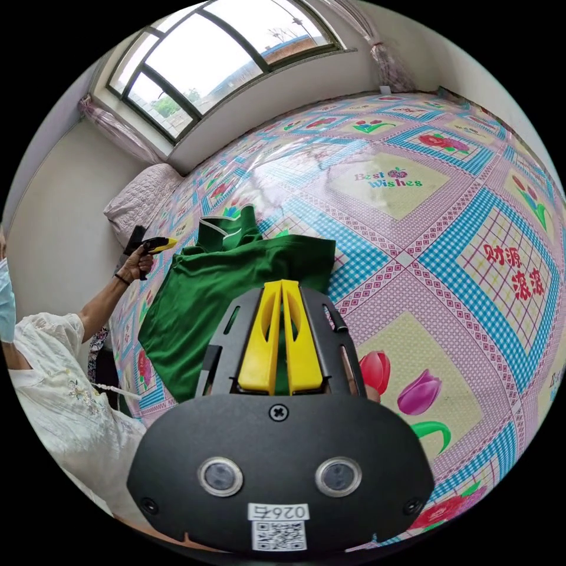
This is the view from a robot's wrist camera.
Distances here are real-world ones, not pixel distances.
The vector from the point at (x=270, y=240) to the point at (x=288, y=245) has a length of 5cm.
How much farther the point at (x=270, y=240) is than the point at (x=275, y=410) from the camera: 21cm.
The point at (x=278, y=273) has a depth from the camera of 24cm.
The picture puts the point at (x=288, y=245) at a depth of 22cm.
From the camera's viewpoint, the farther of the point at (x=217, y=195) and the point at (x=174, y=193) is the point at (x=174, y=193).
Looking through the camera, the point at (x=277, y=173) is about 42cm away.
